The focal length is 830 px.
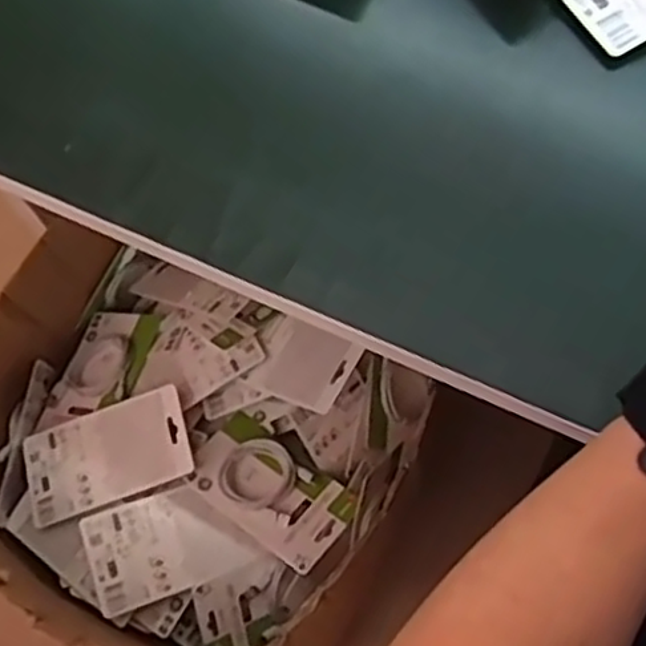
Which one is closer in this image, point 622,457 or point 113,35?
point 622,457

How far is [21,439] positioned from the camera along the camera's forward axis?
92.8cm

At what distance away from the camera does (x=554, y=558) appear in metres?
0.321

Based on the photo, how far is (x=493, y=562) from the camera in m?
0.330

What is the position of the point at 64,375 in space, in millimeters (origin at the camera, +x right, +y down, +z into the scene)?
(-296, 60, 993)

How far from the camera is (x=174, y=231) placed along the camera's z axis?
0.492m

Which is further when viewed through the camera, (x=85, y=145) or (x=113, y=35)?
(x=113, y=35)

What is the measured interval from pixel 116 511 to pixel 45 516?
0.264 feet

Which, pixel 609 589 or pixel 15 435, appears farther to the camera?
pixel 15 435

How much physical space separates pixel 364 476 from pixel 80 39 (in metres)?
0.607

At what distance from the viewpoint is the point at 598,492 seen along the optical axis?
325 mm

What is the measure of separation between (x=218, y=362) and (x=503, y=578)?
0.639 metres

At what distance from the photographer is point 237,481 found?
90.2 centimetres

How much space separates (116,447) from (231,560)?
0.555ft

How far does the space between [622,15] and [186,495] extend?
0.629 meters

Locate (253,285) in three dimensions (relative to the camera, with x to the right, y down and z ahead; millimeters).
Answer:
(-40, -22, 488)

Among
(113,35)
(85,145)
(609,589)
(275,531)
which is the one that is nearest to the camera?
(609,589)

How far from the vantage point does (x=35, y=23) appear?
99.5 cm

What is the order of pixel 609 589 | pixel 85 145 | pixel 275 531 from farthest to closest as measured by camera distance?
pixel 275 531 → pixel 85 145 → pixel 609 589

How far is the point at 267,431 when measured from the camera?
3.107 ft

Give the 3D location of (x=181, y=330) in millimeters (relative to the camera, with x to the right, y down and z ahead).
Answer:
(-160, 8, 971)

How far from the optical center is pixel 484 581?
326 millimetres

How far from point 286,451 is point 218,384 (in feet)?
0.347
